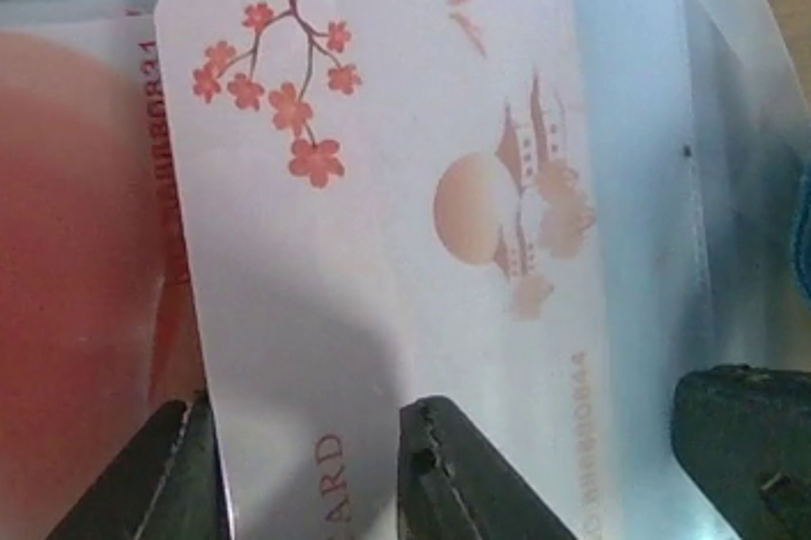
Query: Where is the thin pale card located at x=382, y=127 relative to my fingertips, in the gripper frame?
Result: 0.008 m to the right, 0.033 m up and 0.013 m forward.
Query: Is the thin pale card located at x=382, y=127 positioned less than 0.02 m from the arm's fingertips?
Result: No.
